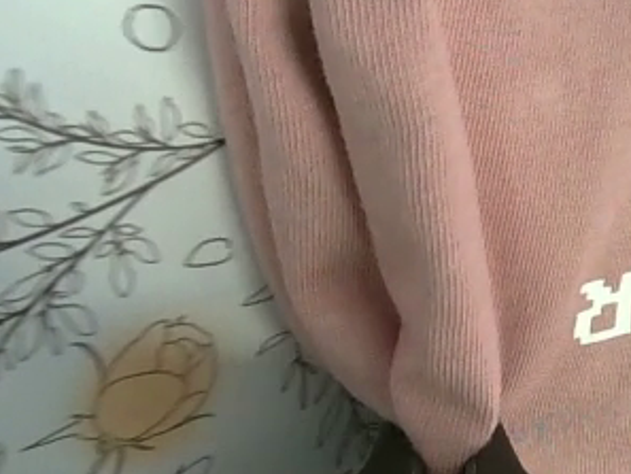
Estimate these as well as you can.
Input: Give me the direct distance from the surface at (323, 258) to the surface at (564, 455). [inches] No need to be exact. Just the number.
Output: 3
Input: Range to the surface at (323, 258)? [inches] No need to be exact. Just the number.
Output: 5
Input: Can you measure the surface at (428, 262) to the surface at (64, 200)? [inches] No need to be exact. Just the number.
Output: 2
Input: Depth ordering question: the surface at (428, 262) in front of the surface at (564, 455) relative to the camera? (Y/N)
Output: Y
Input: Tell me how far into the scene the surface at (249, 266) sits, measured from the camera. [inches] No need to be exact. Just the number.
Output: 5
